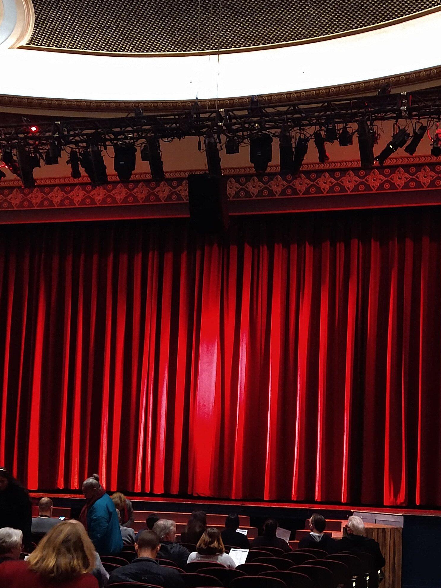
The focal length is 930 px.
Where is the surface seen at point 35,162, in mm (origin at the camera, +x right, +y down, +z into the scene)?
(-2270, -1597, 11810)

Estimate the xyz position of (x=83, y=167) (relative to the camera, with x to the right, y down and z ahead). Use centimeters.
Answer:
(-172, -158, 1206)

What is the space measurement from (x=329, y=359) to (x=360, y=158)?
10.1ft

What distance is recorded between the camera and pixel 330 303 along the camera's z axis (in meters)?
13.7

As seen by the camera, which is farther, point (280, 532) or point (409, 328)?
point (409, 328)

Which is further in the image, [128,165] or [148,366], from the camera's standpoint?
[148,366]

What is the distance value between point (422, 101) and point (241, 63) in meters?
4.49

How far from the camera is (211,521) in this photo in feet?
39.7

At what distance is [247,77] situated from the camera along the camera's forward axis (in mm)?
13886

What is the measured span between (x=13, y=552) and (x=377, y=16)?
996cm

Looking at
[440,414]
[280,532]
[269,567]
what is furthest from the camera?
[440,414]

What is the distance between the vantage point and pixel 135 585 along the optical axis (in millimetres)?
4317

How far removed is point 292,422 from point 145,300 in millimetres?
3067

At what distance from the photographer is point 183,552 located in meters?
6.28

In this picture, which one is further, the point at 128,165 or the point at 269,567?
the point at 128,165

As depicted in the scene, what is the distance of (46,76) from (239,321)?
4.67m

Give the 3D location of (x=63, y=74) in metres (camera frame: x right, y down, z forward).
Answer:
(-2.33, -3.27, 14.45)

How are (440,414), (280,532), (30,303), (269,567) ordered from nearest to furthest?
(269,567) < (280,532) < (440,414) < (30,303)

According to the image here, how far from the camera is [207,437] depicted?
13.8 metres

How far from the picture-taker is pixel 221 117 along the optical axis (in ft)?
35.4

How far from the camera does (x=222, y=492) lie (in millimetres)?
13571

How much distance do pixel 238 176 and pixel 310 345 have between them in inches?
105

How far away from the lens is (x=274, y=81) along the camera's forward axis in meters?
13.7
